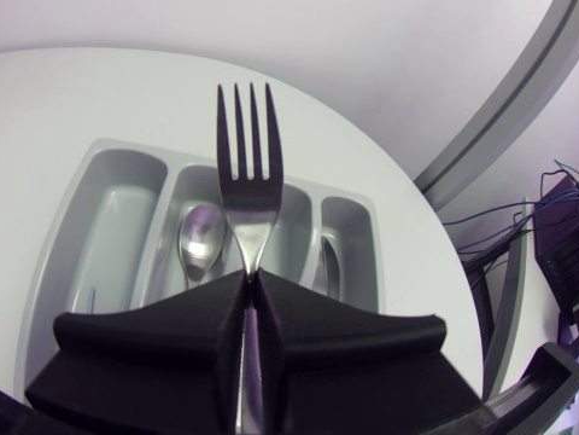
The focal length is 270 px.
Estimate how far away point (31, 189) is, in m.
0.238
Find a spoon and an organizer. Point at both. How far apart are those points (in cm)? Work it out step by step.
Spoon: at (199, 236), depth ~ 24.3 cm
Organizer: at (110, 218), depth ~ 24.8 cm
Gap across the image ~ 9.6 cm
Depth gap = 24.8 - 24.3 = 0.5 cm
Total distance = sqrt(gap across the image**2 + depth gap**2) = sqrt(9.6**2 + 0.5**2) = 9.6 cm
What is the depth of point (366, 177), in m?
0.373
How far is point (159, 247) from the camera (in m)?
0.199
